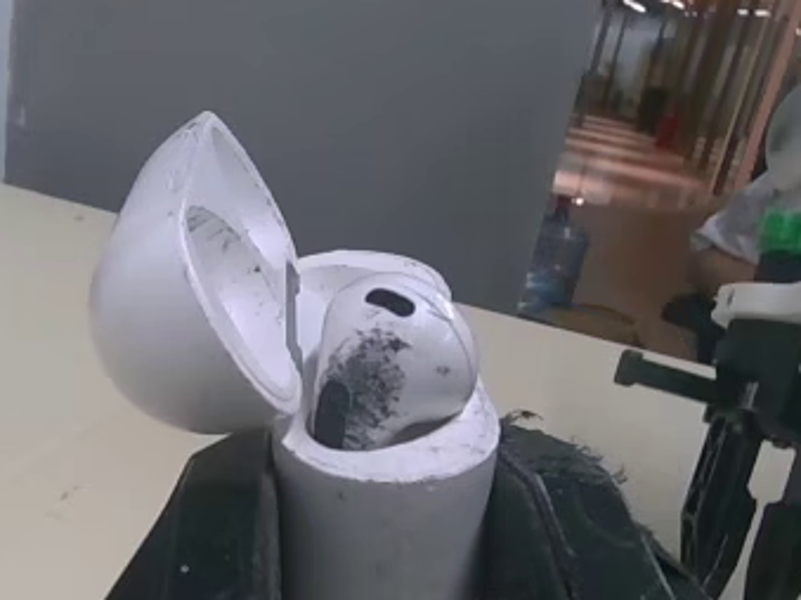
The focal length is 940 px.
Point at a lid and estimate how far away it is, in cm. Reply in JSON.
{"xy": [180, 275], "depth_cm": 7.7}
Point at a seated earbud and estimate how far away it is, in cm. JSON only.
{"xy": [386, 348], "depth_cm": 8.1}
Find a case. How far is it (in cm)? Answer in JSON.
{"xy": [372, 535], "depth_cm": 7.8}
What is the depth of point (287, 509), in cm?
8.2
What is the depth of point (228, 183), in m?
0.090
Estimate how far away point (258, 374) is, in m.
0.080
